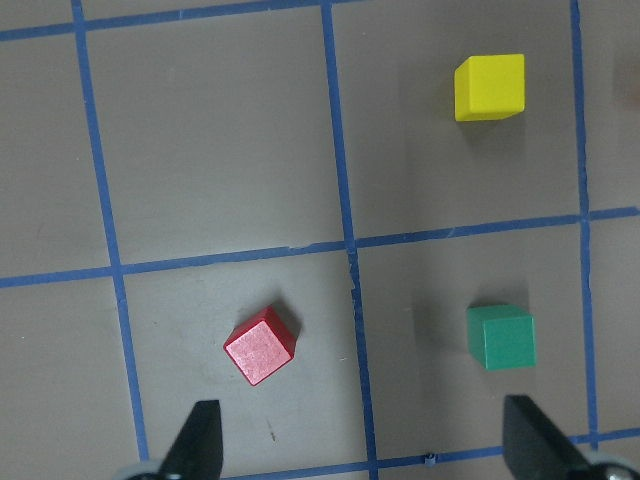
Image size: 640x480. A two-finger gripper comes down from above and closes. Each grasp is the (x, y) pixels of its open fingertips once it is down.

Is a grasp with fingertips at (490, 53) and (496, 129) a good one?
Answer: Yes

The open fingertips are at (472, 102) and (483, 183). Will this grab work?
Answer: No

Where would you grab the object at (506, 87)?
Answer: [[448, 63], [521, 116]]

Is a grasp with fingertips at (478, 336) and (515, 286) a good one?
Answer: No

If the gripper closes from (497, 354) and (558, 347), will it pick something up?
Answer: No

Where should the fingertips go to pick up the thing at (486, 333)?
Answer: [[459, 363], [540, 331]]

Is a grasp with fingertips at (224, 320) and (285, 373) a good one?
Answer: Yes

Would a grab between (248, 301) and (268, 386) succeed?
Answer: Yes

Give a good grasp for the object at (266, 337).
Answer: [[261, 301], [261, 384]]

